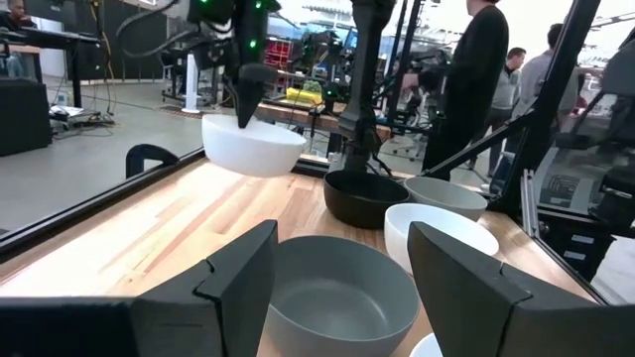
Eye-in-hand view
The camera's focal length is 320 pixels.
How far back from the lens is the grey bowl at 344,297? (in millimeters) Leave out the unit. 382
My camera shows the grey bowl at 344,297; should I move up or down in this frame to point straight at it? down
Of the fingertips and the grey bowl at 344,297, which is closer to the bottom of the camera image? the grey bowl at 344,297
